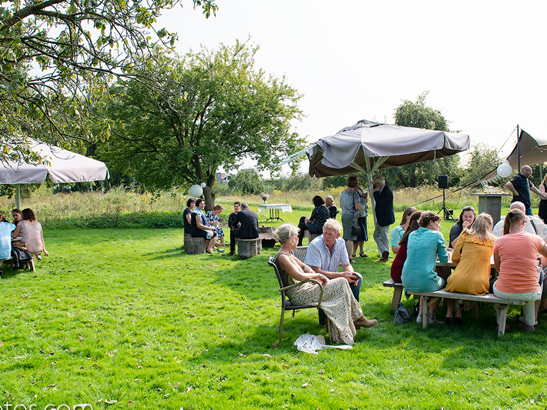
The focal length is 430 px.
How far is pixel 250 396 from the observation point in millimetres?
3601

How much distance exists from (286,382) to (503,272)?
2.74m

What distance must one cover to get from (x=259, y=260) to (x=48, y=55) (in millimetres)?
6153

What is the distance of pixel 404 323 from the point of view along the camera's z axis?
17.8ft

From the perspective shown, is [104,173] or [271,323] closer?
[271,323]

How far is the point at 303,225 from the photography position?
398 inches

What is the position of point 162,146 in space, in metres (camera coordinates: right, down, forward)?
(-5.03, -2.65, 19.51)

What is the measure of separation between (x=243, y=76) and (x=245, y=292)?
14230 millimetres

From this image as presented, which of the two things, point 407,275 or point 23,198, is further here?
point 23,198

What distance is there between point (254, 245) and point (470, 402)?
7167mm

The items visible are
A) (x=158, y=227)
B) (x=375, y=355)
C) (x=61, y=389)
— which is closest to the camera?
(x=61, y=389)

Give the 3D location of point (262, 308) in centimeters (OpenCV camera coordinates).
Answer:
(-15, 148, 617)

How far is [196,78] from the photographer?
1747 centimetres

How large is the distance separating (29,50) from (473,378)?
6336mm

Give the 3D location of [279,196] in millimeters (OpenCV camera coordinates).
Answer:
(414, -622, 33403)

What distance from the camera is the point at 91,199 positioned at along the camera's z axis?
20770 mm

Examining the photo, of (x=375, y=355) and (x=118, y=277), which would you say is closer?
(x=375, y=355)

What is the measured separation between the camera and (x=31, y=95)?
5.45m

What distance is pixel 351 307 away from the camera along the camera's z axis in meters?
5.04

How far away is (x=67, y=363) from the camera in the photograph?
424cm

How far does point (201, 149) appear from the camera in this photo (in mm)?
18470

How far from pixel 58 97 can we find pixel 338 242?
4.01 m

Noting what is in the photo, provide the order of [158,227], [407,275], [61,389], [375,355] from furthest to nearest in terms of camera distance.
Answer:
[158,227], [407,275], [375,355], [61,389]
